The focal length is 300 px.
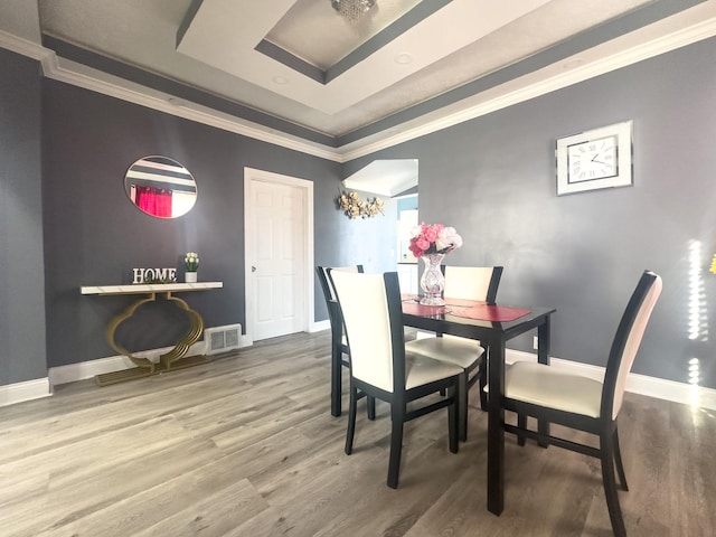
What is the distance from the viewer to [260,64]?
2510 mm

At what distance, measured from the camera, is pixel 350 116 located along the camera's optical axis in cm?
372

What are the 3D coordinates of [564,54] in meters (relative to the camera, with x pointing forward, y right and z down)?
(2.39, 1.64, -1.70)

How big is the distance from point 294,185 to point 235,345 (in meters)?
2.23

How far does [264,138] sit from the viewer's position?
3.84 metres

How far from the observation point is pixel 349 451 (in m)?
1.66

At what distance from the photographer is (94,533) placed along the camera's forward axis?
3.88ft

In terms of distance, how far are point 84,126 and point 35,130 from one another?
47 cm

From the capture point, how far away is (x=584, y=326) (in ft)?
8.63

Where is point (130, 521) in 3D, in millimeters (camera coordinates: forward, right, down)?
(1238, -935, 1040)

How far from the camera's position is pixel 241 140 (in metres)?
3.66

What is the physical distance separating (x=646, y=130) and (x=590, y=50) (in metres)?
0.75

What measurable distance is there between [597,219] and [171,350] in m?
4.19

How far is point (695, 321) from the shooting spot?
7.13 feet

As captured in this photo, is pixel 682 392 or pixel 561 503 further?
pixel 682 392

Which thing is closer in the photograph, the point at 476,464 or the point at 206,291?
the point at 476,464

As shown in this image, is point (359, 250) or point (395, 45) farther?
point (359, 250)

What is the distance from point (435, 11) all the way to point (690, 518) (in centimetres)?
289

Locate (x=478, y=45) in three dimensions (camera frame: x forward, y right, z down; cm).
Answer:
(243, 97, -180)

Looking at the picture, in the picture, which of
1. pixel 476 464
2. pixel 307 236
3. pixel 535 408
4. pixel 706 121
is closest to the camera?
pixel 535 408

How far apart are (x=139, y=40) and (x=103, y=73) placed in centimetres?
52

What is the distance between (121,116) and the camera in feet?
9.42

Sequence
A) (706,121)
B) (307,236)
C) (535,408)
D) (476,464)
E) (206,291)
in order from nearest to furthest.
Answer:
1. (535,408)
2. (476,464)
3. (706,121)
4. (206,291)
5. (307,236)
